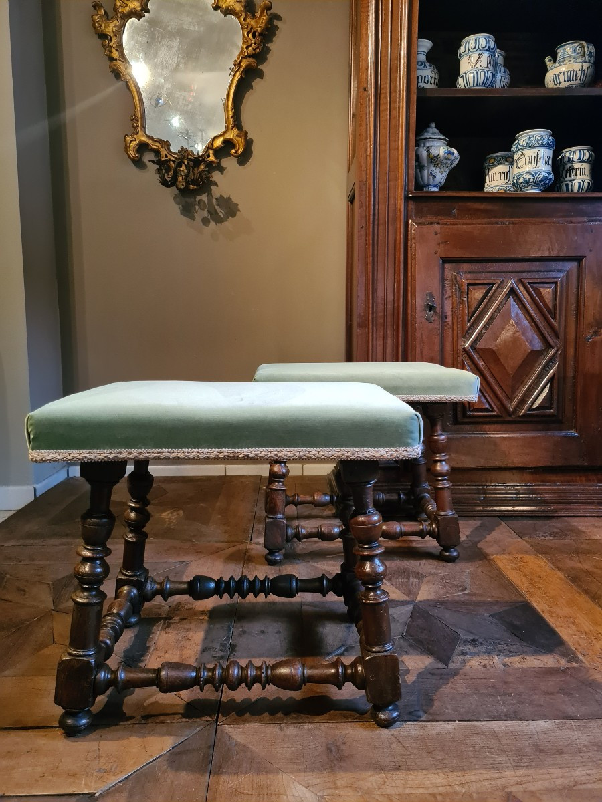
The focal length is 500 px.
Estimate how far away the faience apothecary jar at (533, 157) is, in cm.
169.7
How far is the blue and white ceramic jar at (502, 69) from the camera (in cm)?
180.7
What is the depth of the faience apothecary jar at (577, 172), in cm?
176.6
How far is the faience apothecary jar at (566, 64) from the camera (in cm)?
174.8
